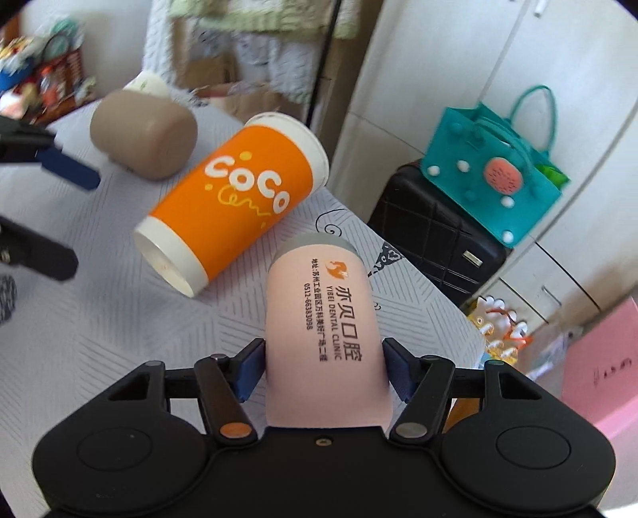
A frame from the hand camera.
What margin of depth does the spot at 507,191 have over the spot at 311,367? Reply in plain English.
I'd say 375 mm.
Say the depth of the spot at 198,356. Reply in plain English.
Around 173 mm.
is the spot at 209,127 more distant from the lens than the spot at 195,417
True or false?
True
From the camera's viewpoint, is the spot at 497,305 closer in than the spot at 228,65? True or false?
True
